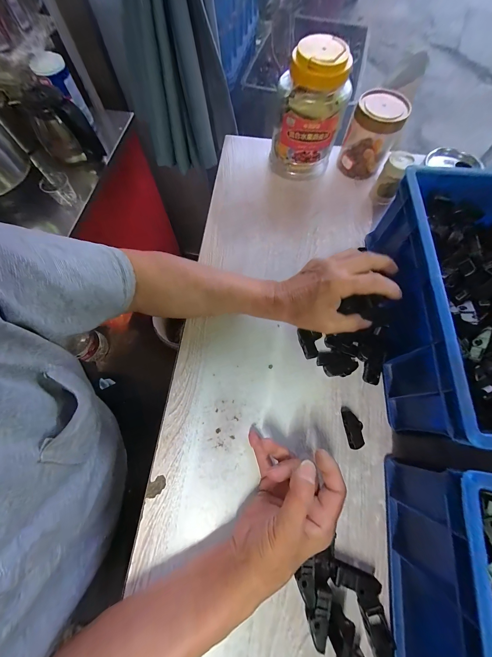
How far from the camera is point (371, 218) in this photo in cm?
45.1

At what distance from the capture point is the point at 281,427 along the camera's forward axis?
1.069 feet

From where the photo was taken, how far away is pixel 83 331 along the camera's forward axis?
27.7cm

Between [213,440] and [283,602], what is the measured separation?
7.13 inches

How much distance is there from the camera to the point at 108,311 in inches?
11.44

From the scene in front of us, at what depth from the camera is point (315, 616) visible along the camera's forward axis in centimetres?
24.3

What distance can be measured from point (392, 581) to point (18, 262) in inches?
19.04

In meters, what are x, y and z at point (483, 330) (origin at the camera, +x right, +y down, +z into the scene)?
(0.300, 0.003, 0.303)

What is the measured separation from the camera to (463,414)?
0.22 metres

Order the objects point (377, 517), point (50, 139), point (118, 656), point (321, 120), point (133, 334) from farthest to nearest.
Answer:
point (133, 334), point (50, 139), point (321, 120), point (377, 517), point (118, 656)

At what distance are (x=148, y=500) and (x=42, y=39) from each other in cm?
87.2

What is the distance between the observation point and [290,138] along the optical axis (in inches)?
16.49

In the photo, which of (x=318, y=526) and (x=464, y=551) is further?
(x=318, y=526)

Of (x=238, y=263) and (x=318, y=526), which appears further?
(x=238, y=263)

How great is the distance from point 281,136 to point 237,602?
0.63 meters

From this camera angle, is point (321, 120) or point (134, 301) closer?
point (134, 301)

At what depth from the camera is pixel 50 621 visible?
22.0 cm

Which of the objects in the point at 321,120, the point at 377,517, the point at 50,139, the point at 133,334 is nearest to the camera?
the point at 377,517

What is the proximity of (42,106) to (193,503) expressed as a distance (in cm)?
72.8

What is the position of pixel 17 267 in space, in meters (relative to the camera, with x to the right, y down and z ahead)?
(-0.184, -0.049, 0.193)

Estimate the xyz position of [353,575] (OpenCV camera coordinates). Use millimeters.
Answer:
(115, 263, 256)

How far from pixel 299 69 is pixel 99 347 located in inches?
45.61

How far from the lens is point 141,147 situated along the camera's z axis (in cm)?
62.0
